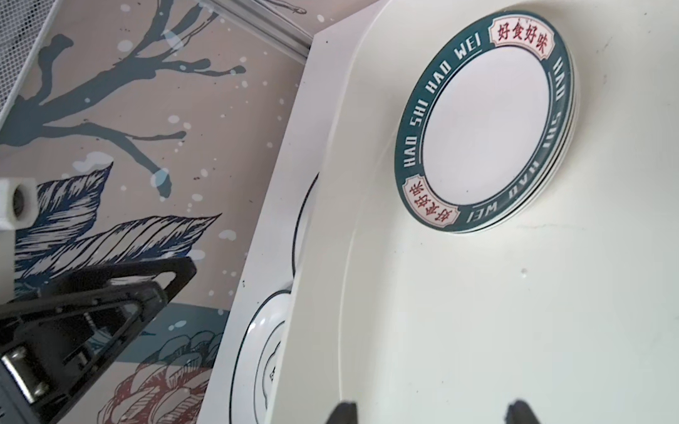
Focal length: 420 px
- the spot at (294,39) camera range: 30.8 in
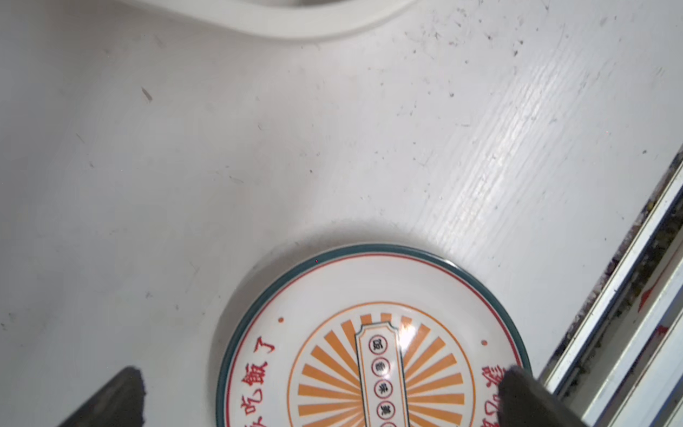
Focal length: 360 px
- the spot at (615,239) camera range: 9.1 in
